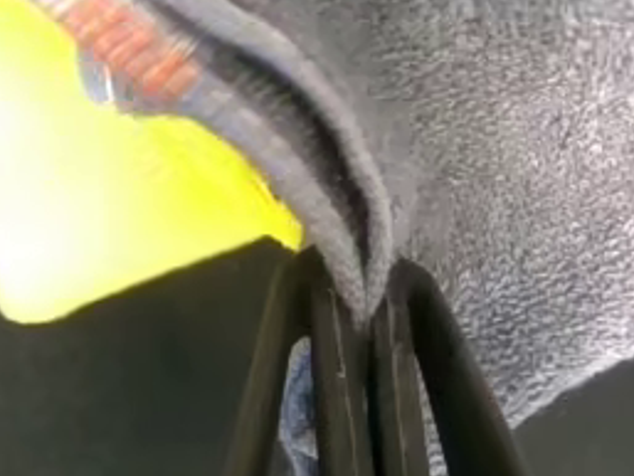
[request] How much more depth does the surface at (112, 154) have than the surface at (541, 38), in mm?
[reply] 35
[request] How much more depth does the surface at (504, 262) have than the surface at (368, 344), in mm?
[reply] 41
[request] How much more depth does the surface at (119, 432) have than the surface at (395, 339), in mm?
[reply] 128
[request] Tell me how far into the scene the surface at (99, 238) sits, measured from the camera. (Unit: mm)
[reply] 182
[request] Straight-line distance, the surface at (119, 432) to the surface at (368, 344), in mm?
[reply] 150
[request] what is distance between the surface at (99, 238) and the surface at (504, 262)
(Unit: mm)
[reply] 92
[request] How long would a straight line from the surface at (395, 339) to the surface at (541, 38) be, in mm?
[reply] 67
